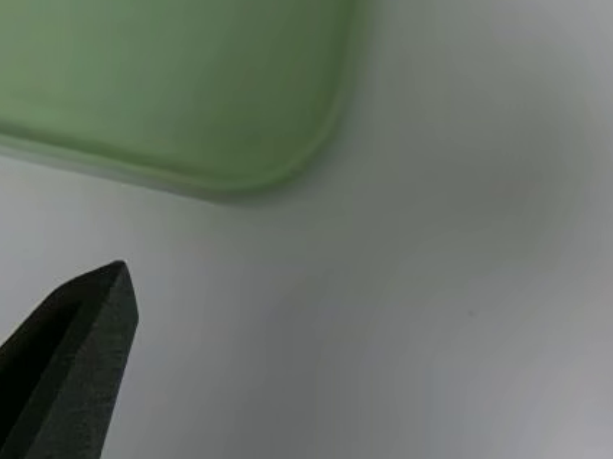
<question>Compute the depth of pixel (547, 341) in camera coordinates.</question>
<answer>approximately 263mm</answer>
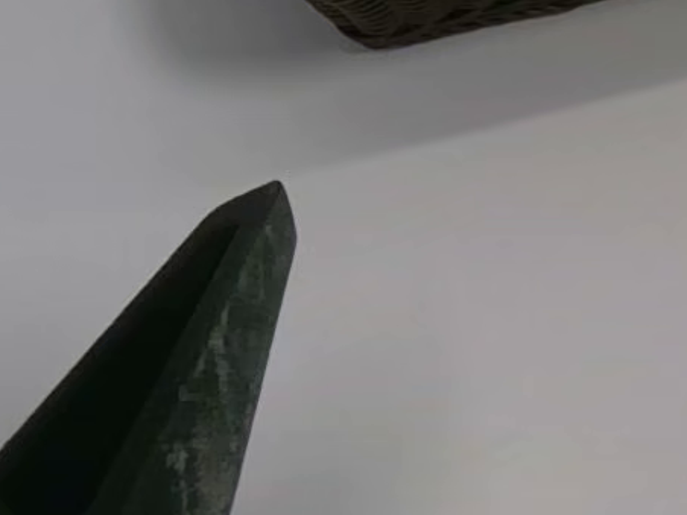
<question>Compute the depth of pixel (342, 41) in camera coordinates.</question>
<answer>approximately 438mm</answer>
